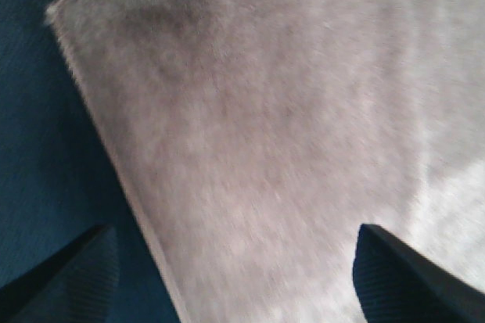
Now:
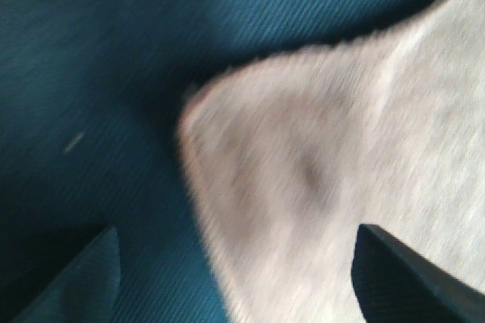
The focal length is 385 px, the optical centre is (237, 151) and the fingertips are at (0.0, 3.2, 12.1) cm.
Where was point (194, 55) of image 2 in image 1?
out of view
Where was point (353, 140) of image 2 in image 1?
[206, 51]
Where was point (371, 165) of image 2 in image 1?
[226, 73]
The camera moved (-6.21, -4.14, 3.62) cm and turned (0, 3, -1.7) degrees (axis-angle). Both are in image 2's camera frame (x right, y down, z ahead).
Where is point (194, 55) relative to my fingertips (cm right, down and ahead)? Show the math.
Match in image 1: out of view, so can't triangulate
Depth ≈ 11.4 cm
Right of the camera = (x - centre x) × depth / focal length = (194 - 237) × 11.4 / 385 = -1.3 cm
Down from the camera = (y - centre y) × depth / focal length = (55 - 151) × 11.4 / 385 = -2.8 cm
Offset = (right, down, depth) - fingertips = (-1.3, -2.8, 11.4) - (0.0, 3.2, 12.1) = (-1.3, -6.0, -0.7) cm
Is that point where the fingertips would close? no
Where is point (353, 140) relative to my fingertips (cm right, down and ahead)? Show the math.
Match in image 1: (206, 51)
Lens distortion: small
Corrected for the turn = (206, 51) rotated by (0, -3, 1.7) degrees = (189, 49)
Shift in x = 189 - 353 = -164 px
Pixels from centre = 189 - 237 = -48 px
Depth = (focal length × move right - pixels from centre × move ahead) / shift = (385 × (-6.21) - (-48) × 3.62) / (-164) = (-2390.85 - (-173.76)) / (-164) = -2217.09 / (-164) = 13.5 cm
Right of the camera = (x - centre x) × depth / focal length = (353 - 237) × 13.5 / 385 = 4.1 cm
Down from the camera = (y - centre y) × depth / focal length = (140 - 151) × 13.5 / 385 = -0.4 cm
Offset = (right, down, depth) - fingertips = (4.1, -0.4, 13.5) - (0.0, 3.2, 12.1) = (4.1, -3.6, 1.4) cm
Is that point where the fingertips would close? no
